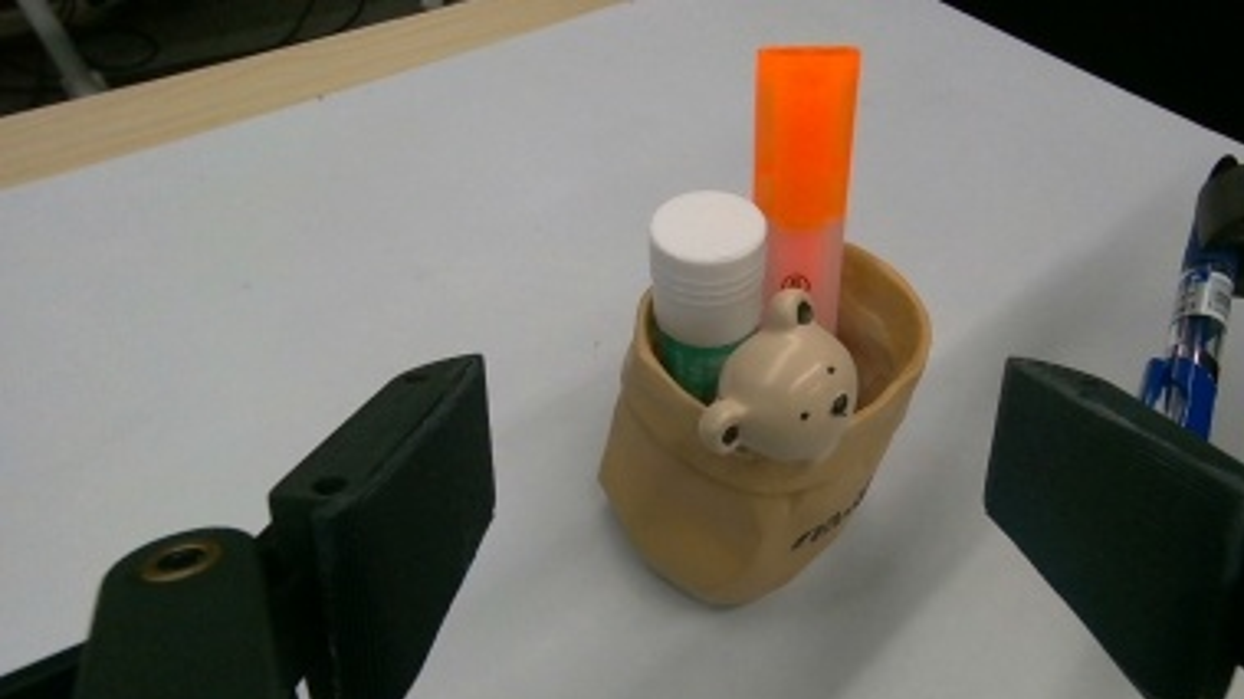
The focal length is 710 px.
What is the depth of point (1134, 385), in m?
0.281
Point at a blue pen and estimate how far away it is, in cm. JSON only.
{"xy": [1179, 375], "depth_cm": 16.1}
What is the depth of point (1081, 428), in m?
0.087
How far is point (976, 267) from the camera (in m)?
0.318
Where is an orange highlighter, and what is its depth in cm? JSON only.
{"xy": [809, 73], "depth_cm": 16.0}
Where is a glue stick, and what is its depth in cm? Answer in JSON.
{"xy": [707, 231], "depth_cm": 15.1}
